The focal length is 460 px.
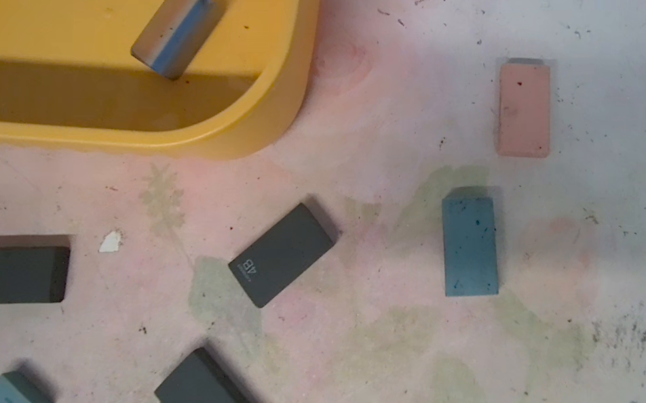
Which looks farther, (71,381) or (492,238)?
(71,381)

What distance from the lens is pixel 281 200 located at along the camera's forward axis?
24.5 cm

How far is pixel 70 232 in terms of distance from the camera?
267 mm

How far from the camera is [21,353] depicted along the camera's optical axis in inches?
10.34

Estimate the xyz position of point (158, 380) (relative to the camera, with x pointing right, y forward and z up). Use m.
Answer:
(-0.073, 0.245, -0.078)

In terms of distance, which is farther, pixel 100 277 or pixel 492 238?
pixel 100 277

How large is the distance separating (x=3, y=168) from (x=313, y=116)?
0.533ft

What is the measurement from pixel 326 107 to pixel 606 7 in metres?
0.164

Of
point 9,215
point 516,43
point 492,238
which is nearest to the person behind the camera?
point 492,238

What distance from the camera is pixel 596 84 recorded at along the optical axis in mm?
216

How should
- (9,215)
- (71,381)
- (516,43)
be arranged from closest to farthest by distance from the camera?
(516,43) < (71,381) < (9,215)

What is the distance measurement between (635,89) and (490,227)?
0.355 ft

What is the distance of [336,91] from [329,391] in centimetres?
14.0

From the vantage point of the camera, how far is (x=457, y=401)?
0.212 meters

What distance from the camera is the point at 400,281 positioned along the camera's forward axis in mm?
226

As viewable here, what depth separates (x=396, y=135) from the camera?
236mm

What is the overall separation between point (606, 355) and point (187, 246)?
0.694 feet

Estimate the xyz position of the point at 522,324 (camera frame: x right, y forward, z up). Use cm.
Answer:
(9.7, 20.9, -5.6)

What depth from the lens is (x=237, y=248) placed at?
246mm

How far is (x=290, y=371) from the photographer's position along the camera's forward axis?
232 mm

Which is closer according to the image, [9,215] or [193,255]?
[193,255]

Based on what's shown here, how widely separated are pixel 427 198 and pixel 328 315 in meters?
0.072

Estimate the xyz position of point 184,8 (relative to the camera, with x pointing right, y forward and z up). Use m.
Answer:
(-0.067, 0.248, 0.092)
